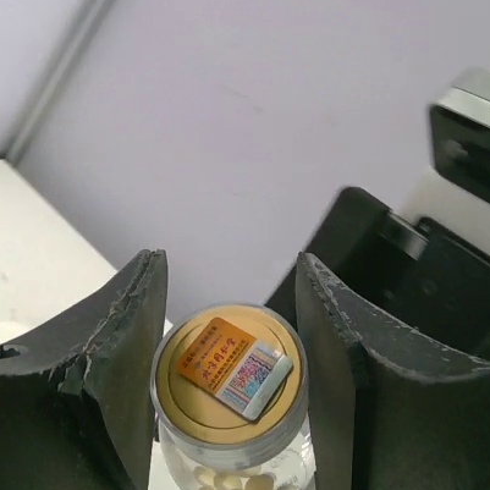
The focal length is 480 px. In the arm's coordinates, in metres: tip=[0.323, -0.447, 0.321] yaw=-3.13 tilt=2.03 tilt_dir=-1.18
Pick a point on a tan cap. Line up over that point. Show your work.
Tan cap: at (197, 412)
Where the gripper would land: below the picture
Gap right in the picture ≈ 0.004 m
Gap up in the picture ≈ -0.044 m (measured parallel to the ground, though from here the point appears above the landing spot)
Picture right, in the arm's axes = (cos(yaw), sin(yaw)) = (cos(-3.13), sin(-3.13)) = (-1.000, -0.012)
Picture up, in the arm's axes = (-sin(yaw), cos(yaw)) = (0.012, -1.000)
Move = gap right * picture right + gap up * picture up = 0.004 * (-1.000, -0.012) + (-0.044) * (0.012, -1.000) = (-0.005, 0.044) m
Target = tip + move = (0.323, -0.447) + (-0.005, 0.044) = (0.318, -0.403) m
Distance to move = sqrt((-0.005)^2 + 0.044^2) = 0.044 m
Lined up before moving (within 0.02 m)? 0.044 >= 0.02, so no
